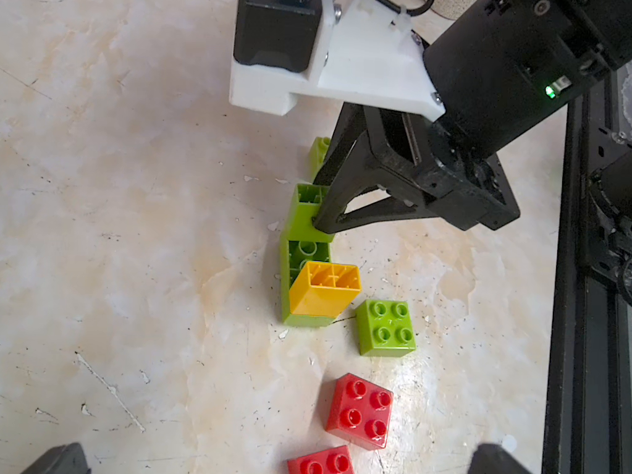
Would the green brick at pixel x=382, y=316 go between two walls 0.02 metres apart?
no
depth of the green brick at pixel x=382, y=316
about 0.277 metres
